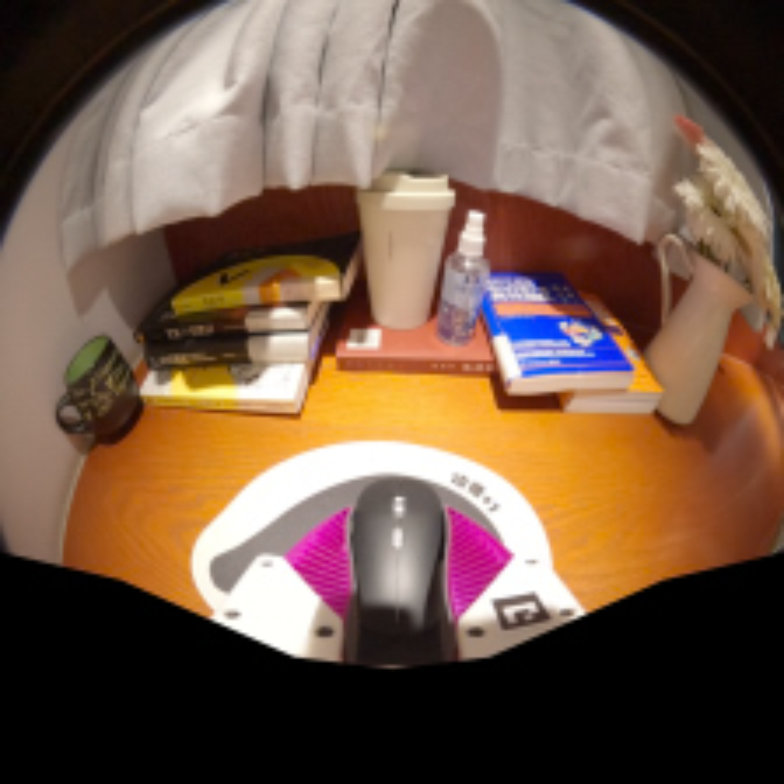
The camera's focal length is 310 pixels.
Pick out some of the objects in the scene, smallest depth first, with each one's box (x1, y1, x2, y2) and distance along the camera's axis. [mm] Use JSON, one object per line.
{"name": "white travel cup", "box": [357, 172, 455, 329], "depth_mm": 231}
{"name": "clear spray bottle", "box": [438, 210, 490, 346], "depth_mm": 255}
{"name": "yellow book", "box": [560, 290, 665, 413], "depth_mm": 258}
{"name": "yellow book", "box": [140, 360, 312, 413], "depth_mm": 266}
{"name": "black book", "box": [133, 298, 322, 343], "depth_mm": 272}
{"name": "yellow book", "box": [168, 231, 360, 315], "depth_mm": 278}
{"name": "blue book", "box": [483, 273, 634, 396], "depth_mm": 280}
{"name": "red book", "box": [336, 280, 497, 374], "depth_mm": 311}

